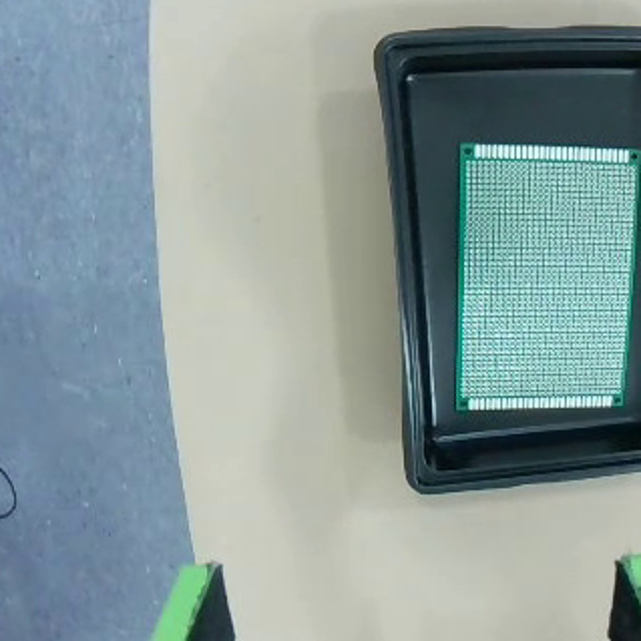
For the green board at (547, 211), the width is 80 mm.
The actual length of the green board at (547, 211) is close to 118 mm.
